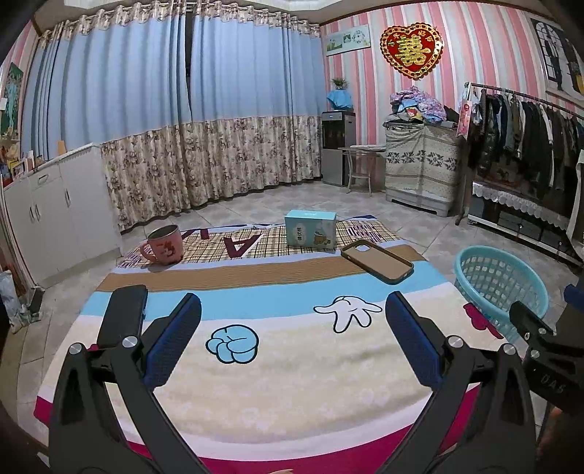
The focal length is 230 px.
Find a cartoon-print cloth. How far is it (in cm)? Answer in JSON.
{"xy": [292, 382], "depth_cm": 21.1}
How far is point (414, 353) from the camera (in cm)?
7.2
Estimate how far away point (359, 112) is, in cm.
267.1
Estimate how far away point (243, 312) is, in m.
0.32
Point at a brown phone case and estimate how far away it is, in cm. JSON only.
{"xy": [377, 261], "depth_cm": 42.6}
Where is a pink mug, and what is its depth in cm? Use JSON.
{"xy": [162, 244], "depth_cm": 42.3}
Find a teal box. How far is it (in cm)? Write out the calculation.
Position in the image: (310, 229)
Opposite edges: (285, 229), (336, 231)
Apparent size = √((336 - 285)² + (231 - 229)²) = 51 px
Physical size ≈ 11.2 cm
Distance from the camera = focal length × physical size / apparent size = 230 × 11.2 / 51 = 50.5 cm
